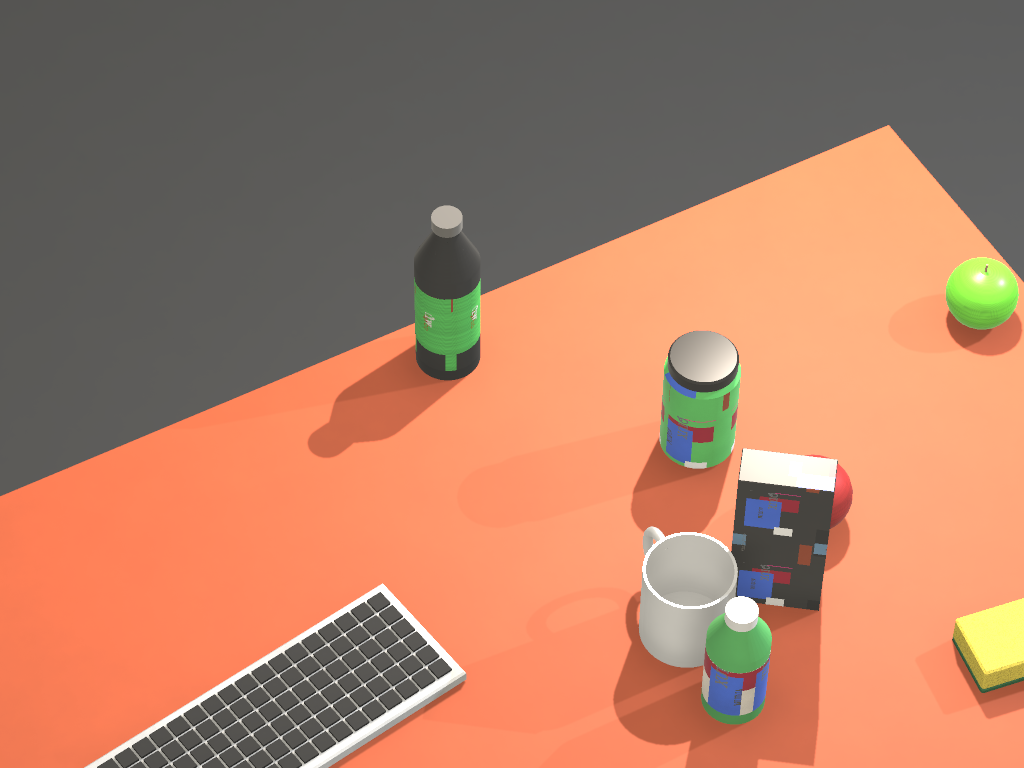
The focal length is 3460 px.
| the jar at (x=700, y=399) observed depth | 3.29 meters. |
| measured depth of the bottle at (x=447, y=299) | 3.35 meters. |
| distant one of the box at (x=782, y=527), the spot at pixel (x=493, y=259) | The spot at pixel (x=493, y=259). |
| the spot at pixel (x=268, y=718) depth from viewpoint | 3.17 meters. |
